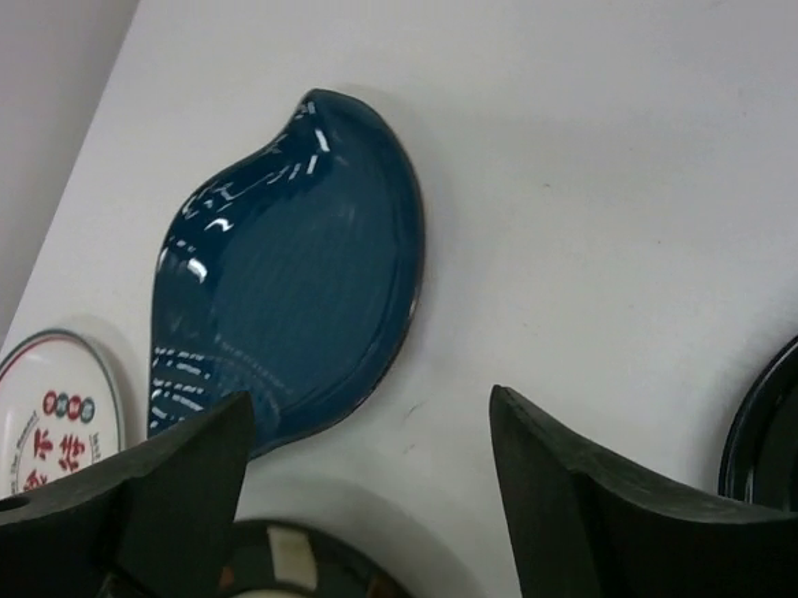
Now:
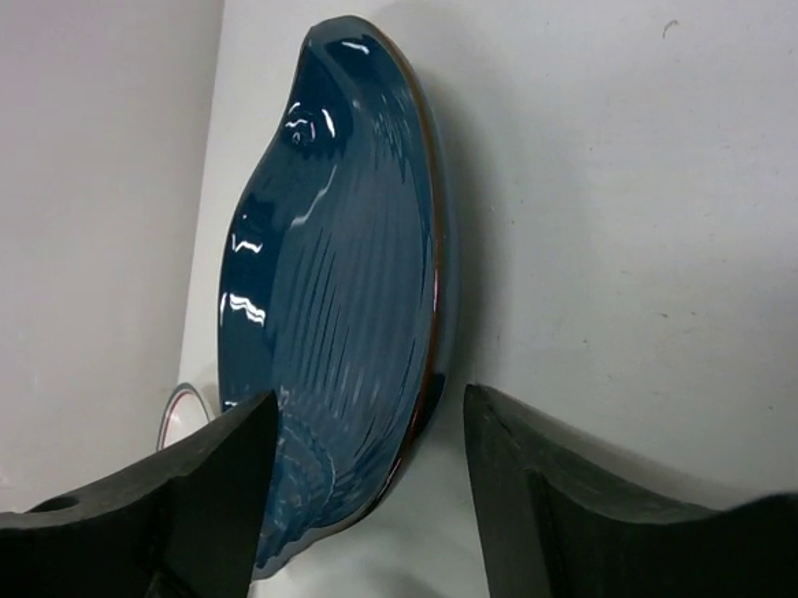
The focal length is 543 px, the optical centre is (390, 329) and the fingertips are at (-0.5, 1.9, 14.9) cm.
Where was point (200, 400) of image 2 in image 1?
[86, 347]
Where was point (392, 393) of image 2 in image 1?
[351, 357]
